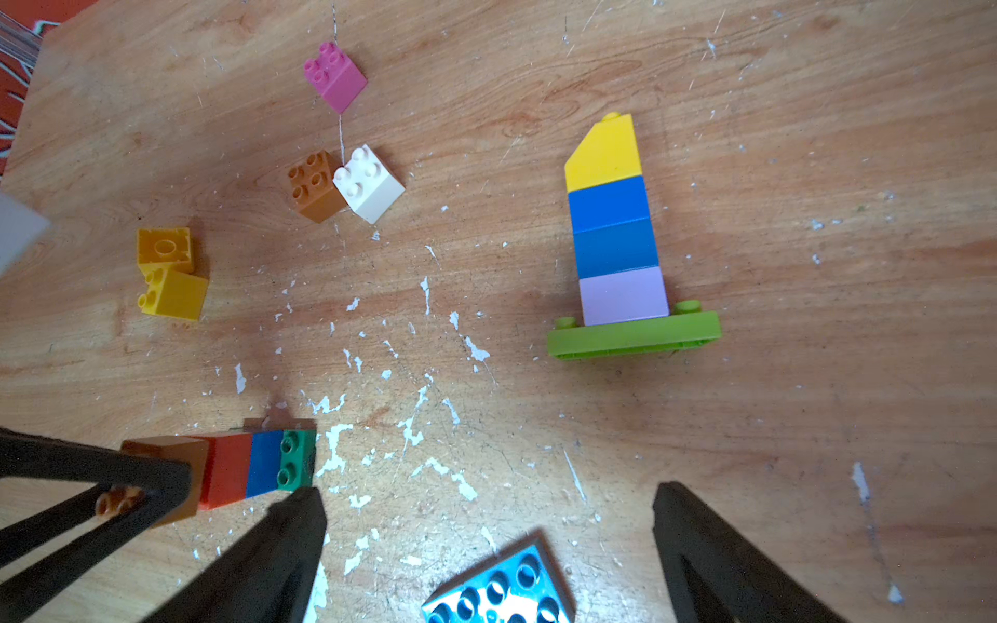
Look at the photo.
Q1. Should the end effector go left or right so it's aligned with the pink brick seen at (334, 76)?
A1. Should be left.

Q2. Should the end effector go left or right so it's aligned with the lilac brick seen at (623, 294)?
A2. Should be right.

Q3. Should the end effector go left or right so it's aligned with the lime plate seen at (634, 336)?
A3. Should be right.

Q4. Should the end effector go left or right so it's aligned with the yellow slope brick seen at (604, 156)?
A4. Should be right.

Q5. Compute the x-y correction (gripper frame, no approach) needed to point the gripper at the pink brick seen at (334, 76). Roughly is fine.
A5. The gripper should go 4 inches left and 4 inches up.

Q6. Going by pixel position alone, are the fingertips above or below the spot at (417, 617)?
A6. The fingertips appear above the spot at (417, 617) in the photo.

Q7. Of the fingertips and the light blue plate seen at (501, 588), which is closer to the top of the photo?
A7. The fingertips are nearer the top of the photo than the light blue plate seen at (501, 588).

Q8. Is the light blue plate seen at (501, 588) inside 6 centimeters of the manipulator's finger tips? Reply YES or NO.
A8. NO

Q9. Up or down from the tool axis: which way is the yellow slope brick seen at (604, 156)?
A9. Move up.

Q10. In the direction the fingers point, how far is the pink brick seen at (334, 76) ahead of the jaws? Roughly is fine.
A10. Approximately 9 inches.

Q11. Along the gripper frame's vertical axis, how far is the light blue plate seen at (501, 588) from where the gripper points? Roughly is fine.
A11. You'd move 3 inches down.

